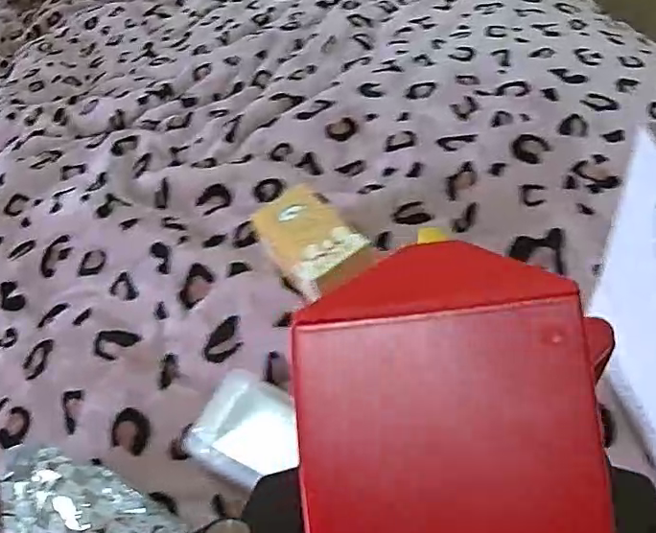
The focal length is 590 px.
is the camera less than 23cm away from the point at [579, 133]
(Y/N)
N.
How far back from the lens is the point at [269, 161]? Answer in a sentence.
The distance between the camera and the point at [269, 161] comes out to 54cm.
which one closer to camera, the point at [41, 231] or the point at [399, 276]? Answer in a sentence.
Measured from the camera, the closer of the point at [41, 231] and the point at [399, 276] is the point at [399, 276].
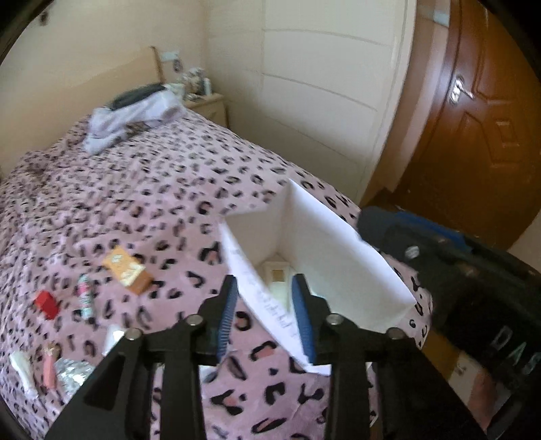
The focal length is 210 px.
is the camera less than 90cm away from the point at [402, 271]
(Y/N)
Y.
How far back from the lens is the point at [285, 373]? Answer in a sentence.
The distance between the camera and the point at [285, 373] comes out to 25cm.
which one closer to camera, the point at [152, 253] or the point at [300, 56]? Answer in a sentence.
Measured from the camera, the closer of the point at [152, 253] and the point at [300, 56] is the point at [152, 253].
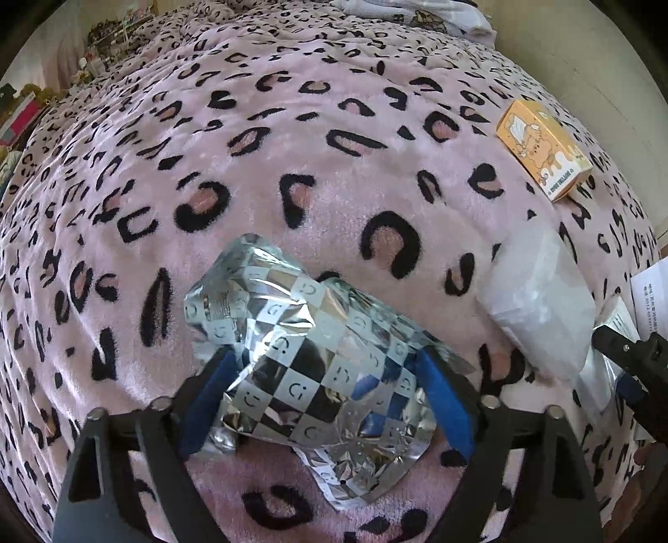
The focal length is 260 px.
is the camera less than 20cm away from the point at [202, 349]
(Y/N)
Y.
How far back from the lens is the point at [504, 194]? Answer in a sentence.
The distance between the camera and the point at [504, 194] comes out to 14cm.
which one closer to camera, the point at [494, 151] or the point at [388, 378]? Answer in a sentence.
Measured from the camera, the closer of the point at [494, 151] and the point at [388, 378] is the point at [388, 378].
